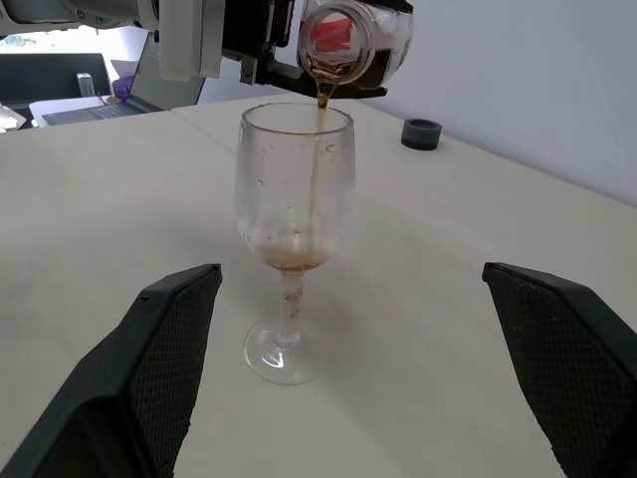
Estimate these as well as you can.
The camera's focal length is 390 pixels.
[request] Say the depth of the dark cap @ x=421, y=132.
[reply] Roughly 66.8 centimetres
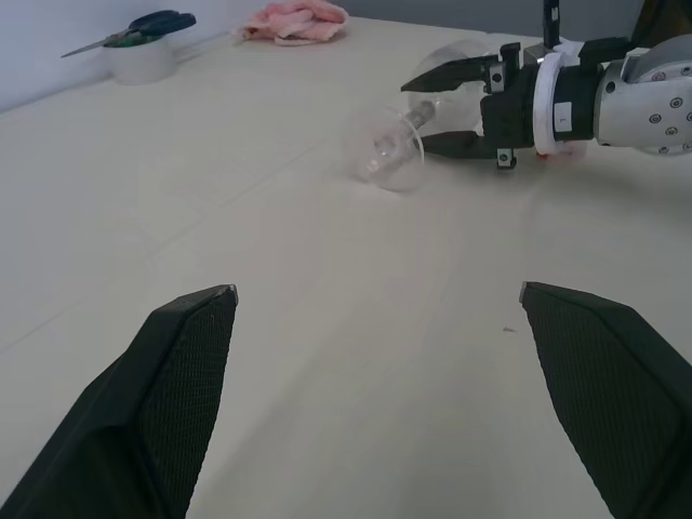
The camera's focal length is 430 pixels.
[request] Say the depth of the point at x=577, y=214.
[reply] Roughly 30.7 centimetres
